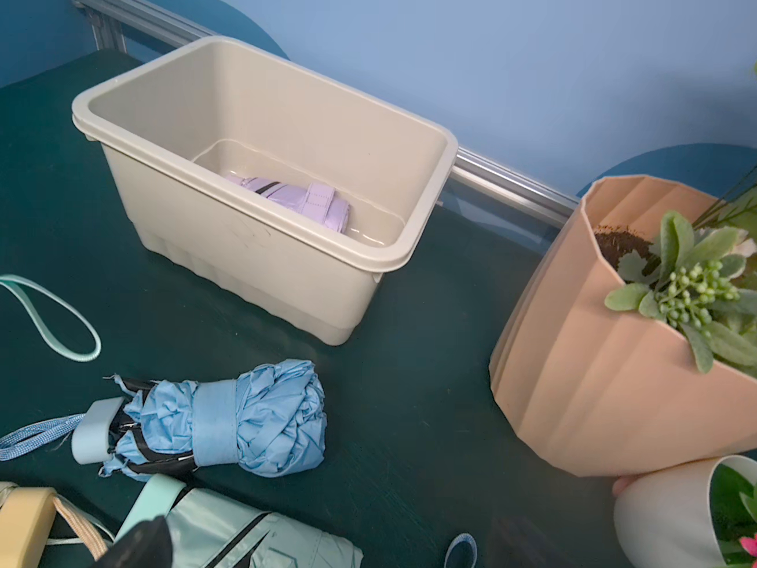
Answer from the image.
Q1. After going 6.6cm forward, am I still short of the blue umbrella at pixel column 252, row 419?
a: Yes
b: No
A1. a

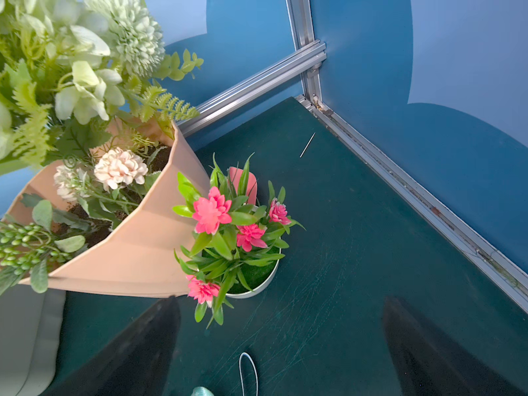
Q2. After going 20cm forward, am I still short of the ribbed peach flower pot at pixel column 128, row 266?
a: Yes
b: No
A2. b

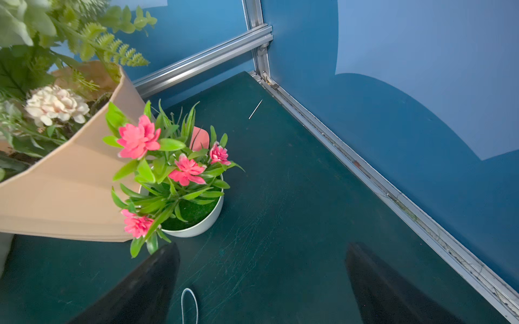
Q3. After going 3cm forward, am I still short of the ribbed peach flower pot at pixel column 56, row 201?
a: No
b: Yes
A3. b

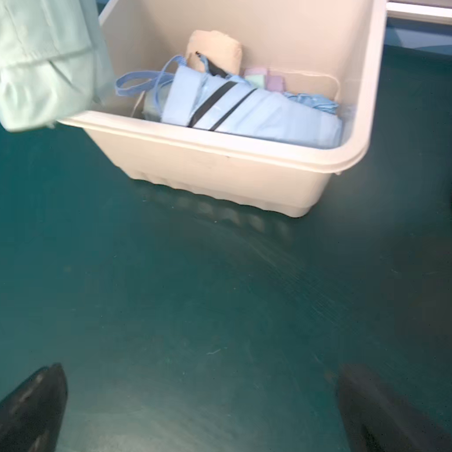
Q4. After going 20cm forward, am I still short of the storage box at pixel column 307, row 21?
a: No
b: Yes
A4. b

